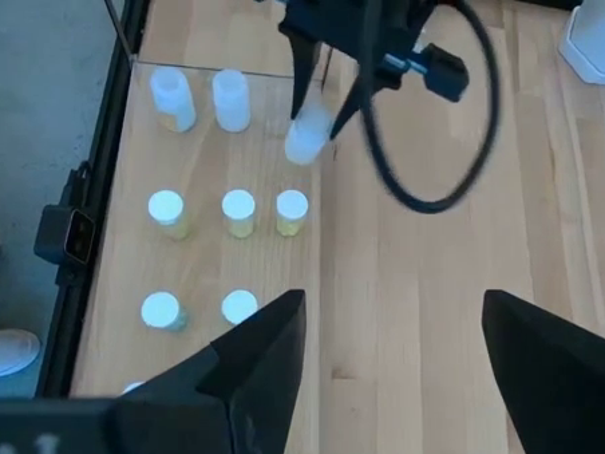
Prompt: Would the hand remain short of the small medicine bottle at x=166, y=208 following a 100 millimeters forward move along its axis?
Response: yes

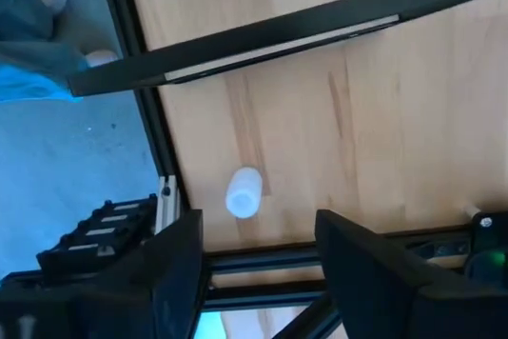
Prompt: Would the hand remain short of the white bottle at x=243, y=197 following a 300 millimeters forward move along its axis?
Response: no

